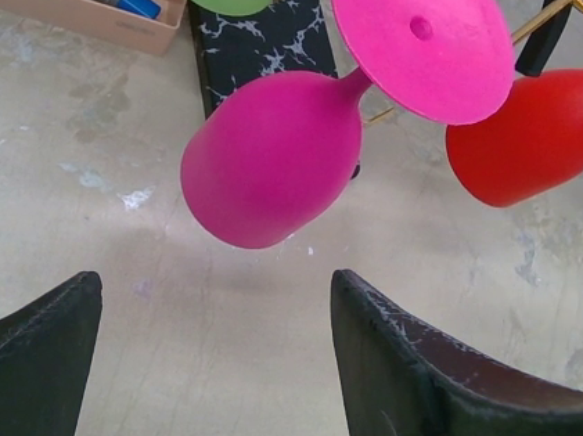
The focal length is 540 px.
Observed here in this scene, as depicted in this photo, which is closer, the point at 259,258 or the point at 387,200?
the point at 259,258

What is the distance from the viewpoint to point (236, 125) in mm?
248

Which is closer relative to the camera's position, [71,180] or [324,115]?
[324,115]

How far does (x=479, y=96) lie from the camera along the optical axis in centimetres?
18.2

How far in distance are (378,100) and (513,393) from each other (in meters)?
0.525

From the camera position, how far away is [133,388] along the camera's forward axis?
368mm

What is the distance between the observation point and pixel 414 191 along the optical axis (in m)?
0.556

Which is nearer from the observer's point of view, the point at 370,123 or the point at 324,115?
the point at 324,115

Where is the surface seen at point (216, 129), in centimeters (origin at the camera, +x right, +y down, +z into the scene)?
(-3.7, -4.4, 26.1)

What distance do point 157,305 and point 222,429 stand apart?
101mm

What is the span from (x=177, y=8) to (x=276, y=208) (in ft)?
0.884

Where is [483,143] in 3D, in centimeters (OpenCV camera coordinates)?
(13.1, -5.2, 37.9)

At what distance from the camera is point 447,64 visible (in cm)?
18.2

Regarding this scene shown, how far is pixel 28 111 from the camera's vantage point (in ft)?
1.259

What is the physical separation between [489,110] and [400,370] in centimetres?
12.0

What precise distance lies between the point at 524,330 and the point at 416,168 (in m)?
0.198

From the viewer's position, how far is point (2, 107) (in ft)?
1.230

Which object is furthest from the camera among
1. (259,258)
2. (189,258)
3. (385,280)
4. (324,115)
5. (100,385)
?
(385,280)

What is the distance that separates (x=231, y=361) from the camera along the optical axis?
40.9 centimetres

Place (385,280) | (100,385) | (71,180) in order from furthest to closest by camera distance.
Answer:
1. (385,280)
2. (71,180)
3. (100,385)

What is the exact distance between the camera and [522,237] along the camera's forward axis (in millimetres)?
617

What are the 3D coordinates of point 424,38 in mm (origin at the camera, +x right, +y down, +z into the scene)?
(45, -62, 185)

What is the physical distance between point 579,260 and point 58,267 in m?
0.573
